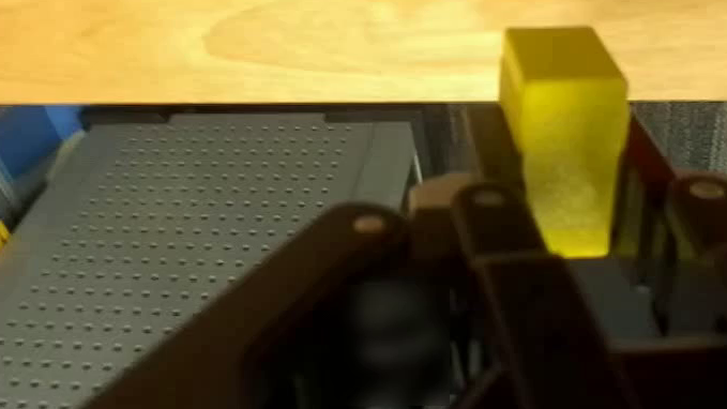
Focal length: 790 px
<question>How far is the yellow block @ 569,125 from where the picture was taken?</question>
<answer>13.6 cm</answer>
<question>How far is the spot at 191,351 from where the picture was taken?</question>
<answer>9.5 cm</answer>
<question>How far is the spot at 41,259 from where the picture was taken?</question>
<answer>98.9 cm</answer>
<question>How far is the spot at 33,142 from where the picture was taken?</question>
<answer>109.2 cm</answer>
